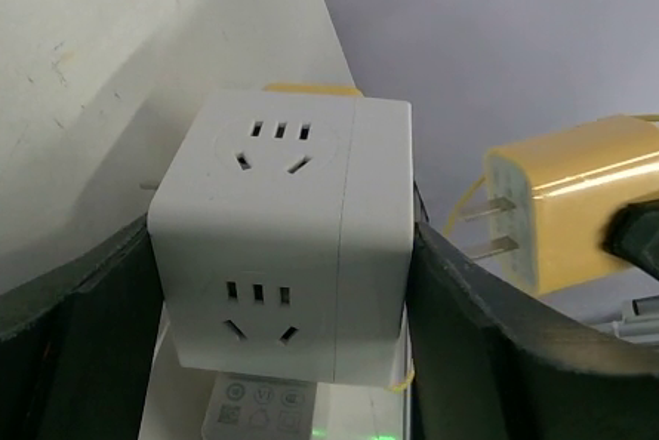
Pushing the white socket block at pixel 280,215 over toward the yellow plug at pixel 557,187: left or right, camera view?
right
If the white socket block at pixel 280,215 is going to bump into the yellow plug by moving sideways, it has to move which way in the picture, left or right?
right
